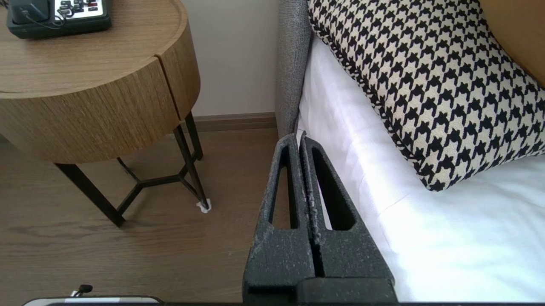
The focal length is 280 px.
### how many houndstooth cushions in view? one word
One

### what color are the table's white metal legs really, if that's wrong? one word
Black

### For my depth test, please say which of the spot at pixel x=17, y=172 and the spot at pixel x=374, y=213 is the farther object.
The spot at pixel x=17, y=172.

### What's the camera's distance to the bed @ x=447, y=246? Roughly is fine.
9 inches.

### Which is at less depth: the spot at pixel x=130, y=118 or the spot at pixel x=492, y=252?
The spot at pixel x=492, y=252.

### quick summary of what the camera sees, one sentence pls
A dark gripper points between a round wooden side table and a bed with white bedding and a patterned pillow, over a wood-look floor.

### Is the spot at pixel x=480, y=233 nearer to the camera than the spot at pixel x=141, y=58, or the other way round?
The spot at pixel x=480, y=233.

